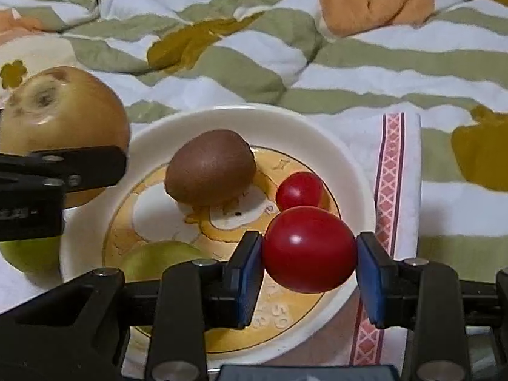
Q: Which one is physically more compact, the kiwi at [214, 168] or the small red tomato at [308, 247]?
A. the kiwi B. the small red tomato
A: B.
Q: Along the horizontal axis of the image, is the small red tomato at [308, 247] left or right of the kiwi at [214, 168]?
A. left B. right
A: B.
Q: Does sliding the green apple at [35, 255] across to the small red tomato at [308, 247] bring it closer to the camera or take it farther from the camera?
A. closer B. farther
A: A.
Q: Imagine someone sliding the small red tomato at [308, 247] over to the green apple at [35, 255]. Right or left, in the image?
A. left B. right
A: A.
